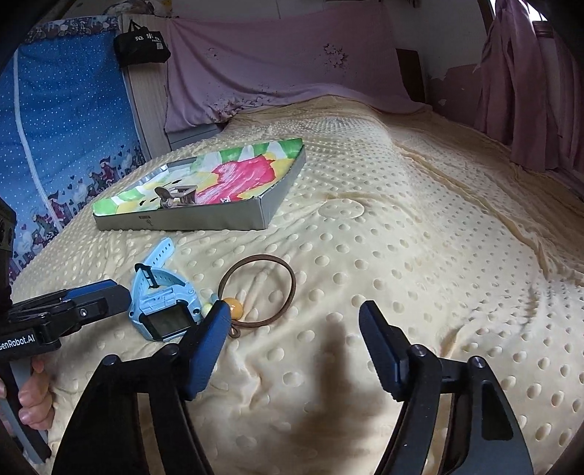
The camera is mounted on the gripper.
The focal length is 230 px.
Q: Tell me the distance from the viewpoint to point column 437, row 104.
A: ~115.0 cm
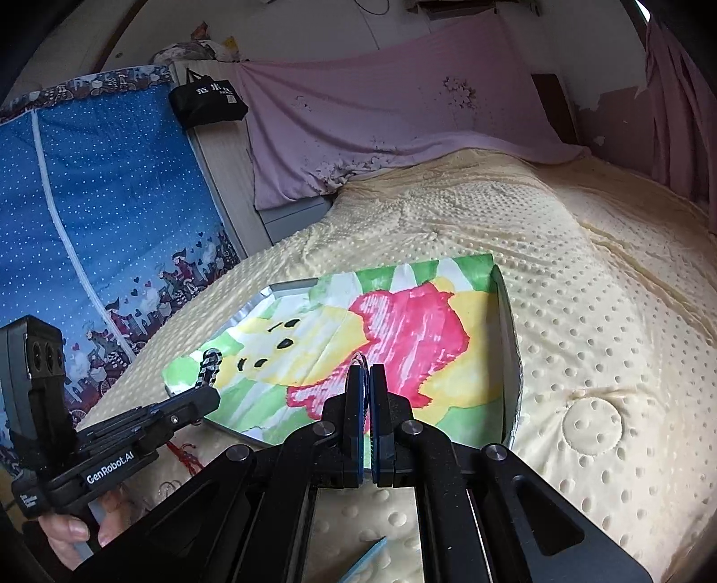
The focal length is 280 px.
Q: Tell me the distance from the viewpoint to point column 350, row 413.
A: ~8.8 cm
